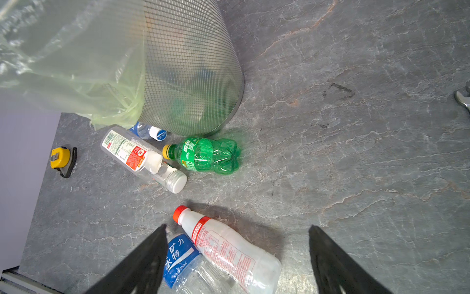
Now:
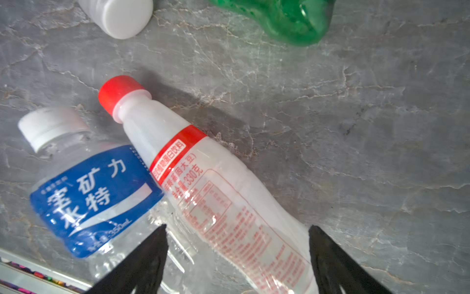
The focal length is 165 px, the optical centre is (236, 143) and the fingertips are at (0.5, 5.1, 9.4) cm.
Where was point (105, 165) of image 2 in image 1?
[177, 241]
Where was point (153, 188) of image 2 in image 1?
[194, 249]
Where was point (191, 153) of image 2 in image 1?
[203, 226]
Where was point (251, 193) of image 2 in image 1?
[226, 235]
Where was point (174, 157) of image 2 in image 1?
[198, 230]
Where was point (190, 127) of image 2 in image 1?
[204, 217]
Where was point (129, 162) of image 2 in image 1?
[184, 239]
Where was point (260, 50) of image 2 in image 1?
[225, 175]
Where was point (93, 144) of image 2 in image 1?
[172, 236]
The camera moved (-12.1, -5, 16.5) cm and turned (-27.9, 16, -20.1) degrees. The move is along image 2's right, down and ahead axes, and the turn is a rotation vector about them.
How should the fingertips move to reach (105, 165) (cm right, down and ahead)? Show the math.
Same point in image 1: (177, 241)
Lens distortion: small, but non-square pixels can throw off triangulation
Depth by eye: about 10.3 cm
Right of the camera = (x - centre x) * depth / focal length = (105 - 236) * 10.3 / 165 = -8.2 cm
Down from the camera = (y - centre y) * depth / focal length = (165 - 143) * 10.3 / 165 = 1.4 cm
From the fingertips = (right, down, depth) - fingertips = (-8.2, 1.4, 10.3) - (0.5, 5.1, 9.4) = (-8.7, -3.7, 0.9) cm
Is that point where the fingertips would close? no
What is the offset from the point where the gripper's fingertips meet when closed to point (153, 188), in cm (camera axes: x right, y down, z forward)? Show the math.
Same point in image 1: (194, 249)
Lens distortion: small, but non-square pixels can throw off triangulation
Depth by eye: about 12.1 cm
Right of the camera: about -6.1 cm
Down from the camera: about 3.1 cm
From the fingertips = (right, down, depth) - fingertips = (-6.1, 3.1, 12.1) - (0.5, 5.1, 9.4) = (-6.6, -2.0, 2.7) cm
Is that point where the fingertips would close? no
